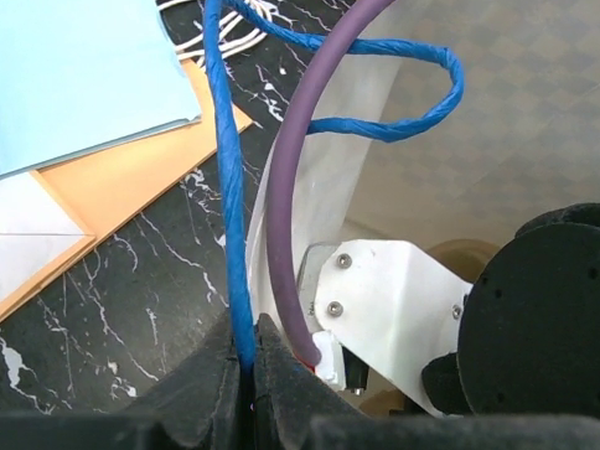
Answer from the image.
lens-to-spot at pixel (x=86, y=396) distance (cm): 35.5
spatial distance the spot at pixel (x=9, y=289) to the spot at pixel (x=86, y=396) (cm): 9.4
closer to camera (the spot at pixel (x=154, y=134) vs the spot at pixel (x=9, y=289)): spot at pixel (x=9, y=289)
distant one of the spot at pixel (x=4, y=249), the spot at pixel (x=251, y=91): spot at pixel (x=251, y=91)
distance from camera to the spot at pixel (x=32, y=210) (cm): 38.4
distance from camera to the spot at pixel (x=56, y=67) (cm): 42.1
